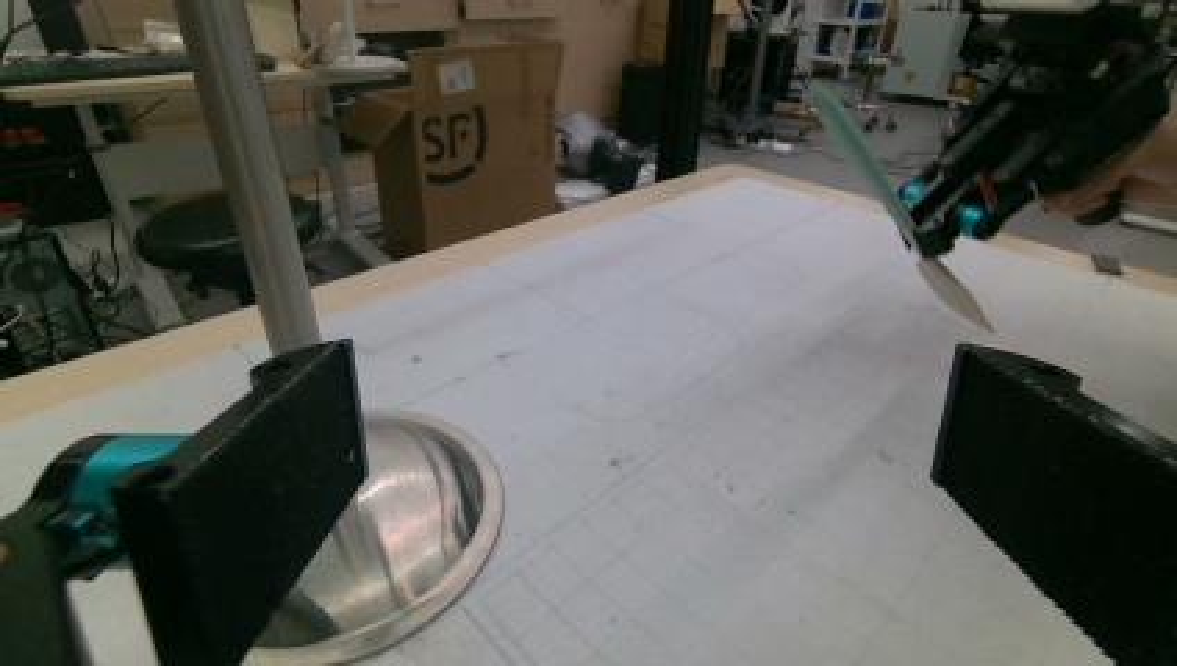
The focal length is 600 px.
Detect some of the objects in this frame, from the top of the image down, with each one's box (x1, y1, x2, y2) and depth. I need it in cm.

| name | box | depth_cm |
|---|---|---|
| metal pole | [172, 0, 322, 355] | 17.1 |
| metal pole | [658, 0, 713, 180] | 158.3 |
| black computer tower | [719, 31, 799, 114] | 357.5 |
| cardboard box | [339, 39, 564, 258] | 173.6 |
| office chair | [844, 50, 902, 133] | 403.0 |
| black keyboard | [0, 53, 275, 89] | 121.9 |
| white desk | [0, 61, 397, 330] | 155.6 |
| black computer tower | [619, 61, 663, 144] | 318.3 |
| black computer tower | [0, 100, 111, 228] | 204.3 |
| white desk | [0, 166, 1177, 666] | 35.6 |
| black stool | [136, 194, 322, 305] | 106.4 |
| silver metal bowl | [247, 411, 505, 666] | 27.2 |

